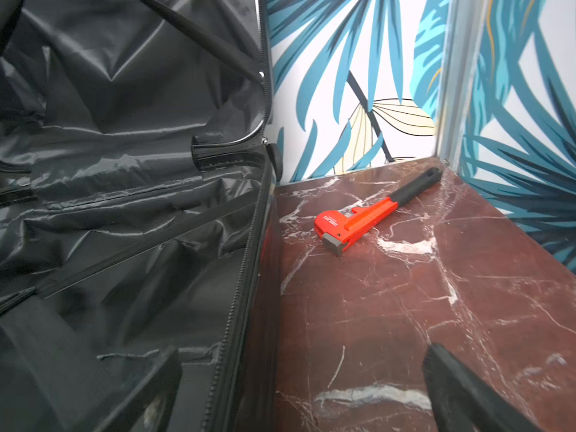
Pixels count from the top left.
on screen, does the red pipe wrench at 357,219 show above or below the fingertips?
above

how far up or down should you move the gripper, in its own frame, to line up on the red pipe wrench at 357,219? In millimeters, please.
down by 59 mm

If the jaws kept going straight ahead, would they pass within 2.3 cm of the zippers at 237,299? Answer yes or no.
no

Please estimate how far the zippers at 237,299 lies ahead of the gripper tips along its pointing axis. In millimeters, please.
38 mm

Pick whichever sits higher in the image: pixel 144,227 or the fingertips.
pixel 144,227

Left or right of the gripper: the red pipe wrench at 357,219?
right

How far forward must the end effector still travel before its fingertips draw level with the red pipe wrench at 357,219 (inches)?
8.8 in

